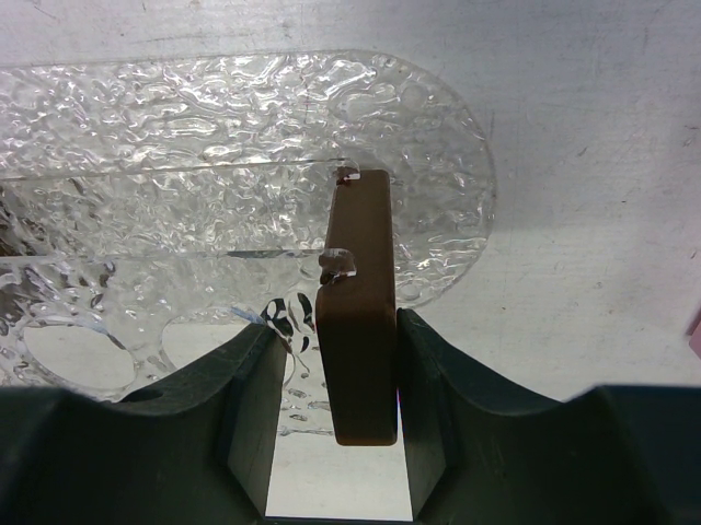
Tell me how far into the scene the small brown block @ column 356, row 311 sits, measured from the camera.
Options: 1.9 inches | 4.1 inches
4.1 inches
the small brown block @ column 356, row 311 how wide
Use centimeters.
1.9 centimeters
